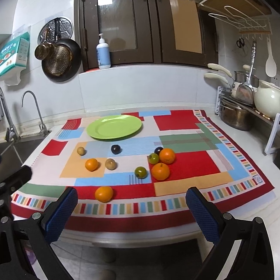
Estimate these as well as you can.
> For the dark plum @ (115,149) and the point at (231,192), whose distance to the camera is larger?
dark plum @ (115,149)
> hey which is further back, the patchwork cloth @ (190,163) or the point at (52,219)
patchwork cloth @ (190,163)
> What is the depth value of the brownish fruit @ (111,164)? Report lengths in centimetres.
31.3
